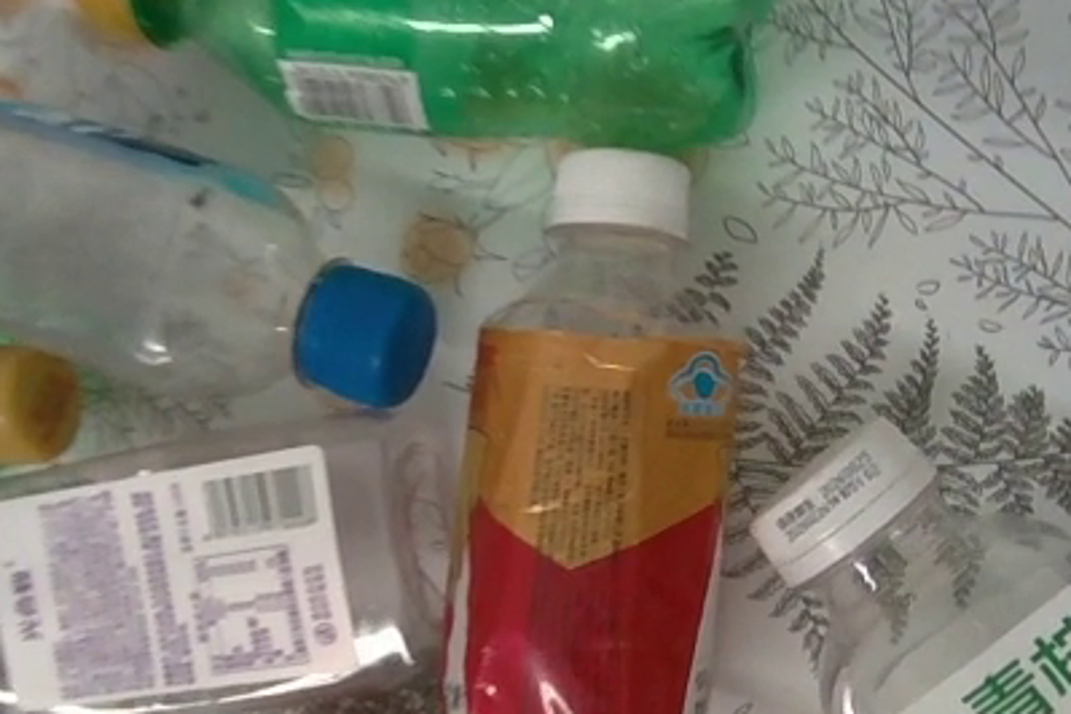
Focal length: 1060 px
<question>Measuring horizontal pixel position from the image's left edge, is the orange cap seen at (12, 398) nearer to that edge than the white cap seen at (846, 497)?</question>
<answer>Yes.</answer>
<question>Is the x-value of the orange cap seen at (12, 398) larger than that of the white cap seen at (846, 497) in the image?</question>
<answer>No.</answer>
